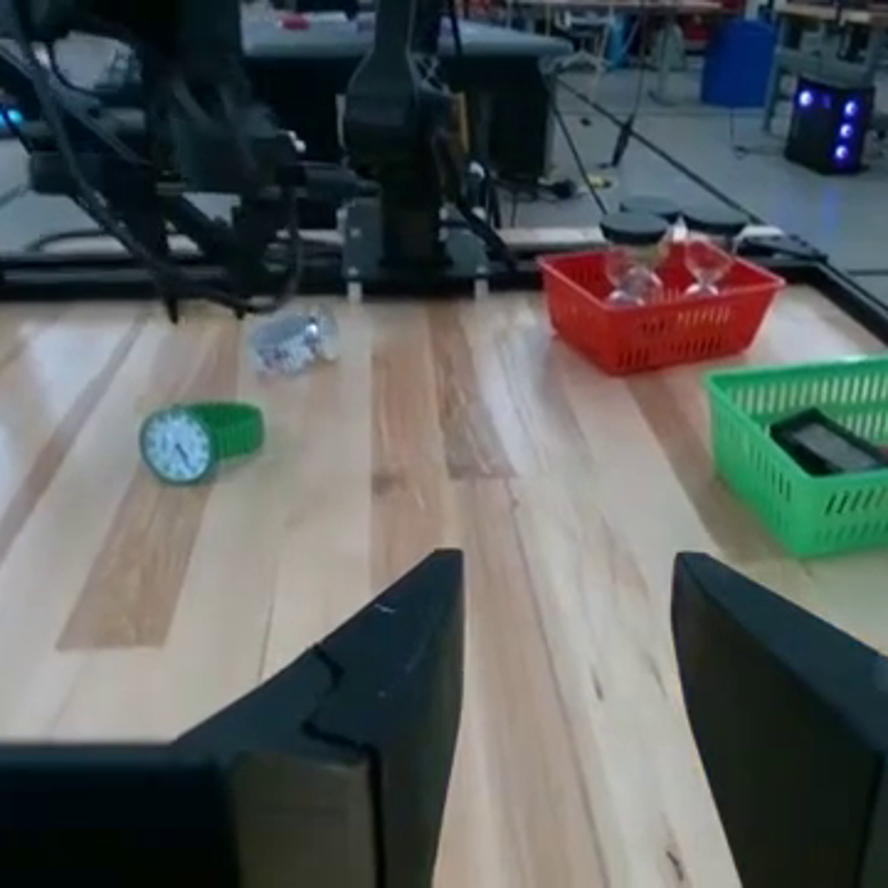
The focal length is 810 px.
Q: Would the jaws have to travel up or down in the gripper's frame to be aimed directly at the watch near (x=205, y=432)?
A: down
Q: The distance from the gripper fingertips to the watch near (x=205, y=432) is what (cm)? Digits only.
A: 37.1
